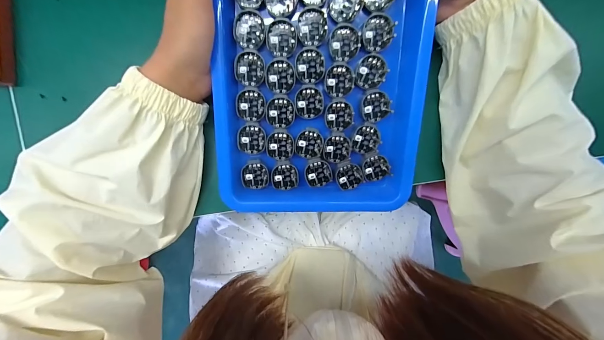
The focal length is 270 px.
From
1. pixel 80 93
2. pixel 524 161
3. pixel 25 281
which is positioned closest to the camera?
pixel 25 281

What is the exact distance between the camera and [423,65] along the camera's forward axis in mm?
220

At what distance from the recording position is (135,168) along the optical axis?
197 mm

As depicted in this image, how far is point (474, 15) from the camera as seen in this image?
0.214 metres

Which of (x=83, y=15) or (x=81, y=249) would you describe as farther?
(x=83, y=15)

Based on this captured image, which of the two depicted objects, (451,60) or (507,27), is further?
(451,60)

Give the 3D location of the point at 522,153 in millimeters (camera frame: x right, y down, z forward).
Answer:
(186, -14, 226)

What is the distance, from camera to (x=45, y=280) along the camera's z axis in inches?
7.87

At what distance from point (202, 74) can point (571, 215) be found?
0.309 meters

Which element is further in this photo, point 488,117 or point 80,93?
point 80,93

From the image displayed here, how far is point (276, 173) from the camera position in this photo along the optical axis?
251 mm

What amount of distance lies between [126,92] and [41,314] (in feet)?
0.552

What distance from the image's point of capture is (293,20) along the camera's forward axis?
218 mm

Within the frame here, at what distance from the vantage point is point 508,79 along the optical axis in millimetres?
217

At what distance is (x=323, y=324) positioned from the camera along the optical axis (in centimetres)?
22.7

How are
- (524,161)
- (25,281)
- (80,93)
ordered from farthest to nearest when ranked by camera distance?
(80,93) > (524,161) > (25,281)

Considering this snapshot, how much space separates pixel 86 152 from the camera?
7.54 inches

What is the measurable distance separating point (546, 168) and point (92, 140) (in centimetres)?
35.0

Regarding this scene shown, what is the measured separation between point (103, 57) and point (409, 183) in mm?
312

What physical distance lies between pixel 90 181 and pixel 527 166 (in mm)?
351

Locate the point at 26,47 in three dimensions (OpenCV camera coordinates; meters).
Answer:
(-0.249, -0.110, 0.242)

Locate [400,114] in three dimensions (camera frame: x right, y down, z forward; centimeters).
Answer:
(8.8, -5.0, 24.0)

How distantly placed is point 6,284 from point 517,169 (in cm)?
40.5
